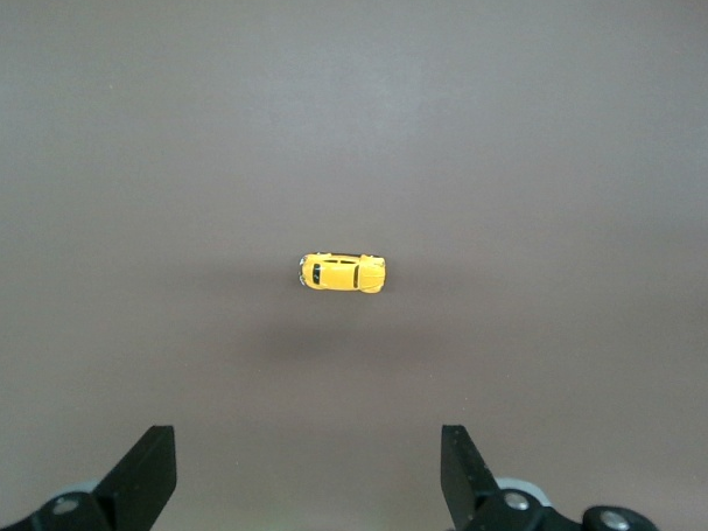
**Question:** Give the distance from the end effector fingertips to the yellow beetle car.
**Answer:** 15.6 inches.

